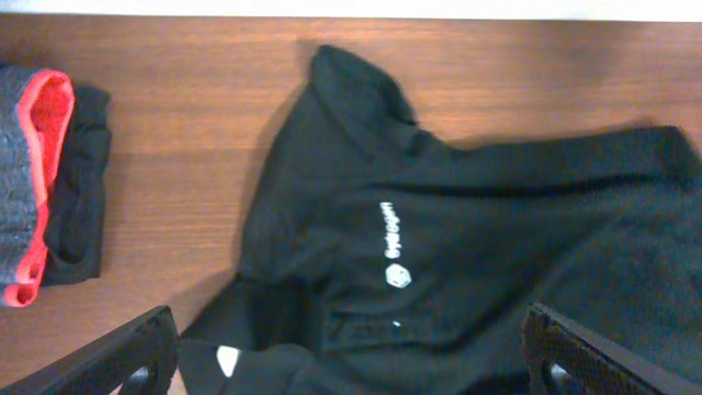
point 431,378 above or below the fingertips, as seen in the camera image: below
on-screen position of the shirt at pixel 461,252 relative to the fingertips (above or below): above
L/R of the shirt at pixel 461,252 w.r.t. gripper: right
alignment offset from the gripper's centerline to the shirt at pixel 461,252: 11.9 centimeters to the right; 15.1 centimeters down
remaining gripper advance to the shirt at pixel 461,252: 25.0 centimeters
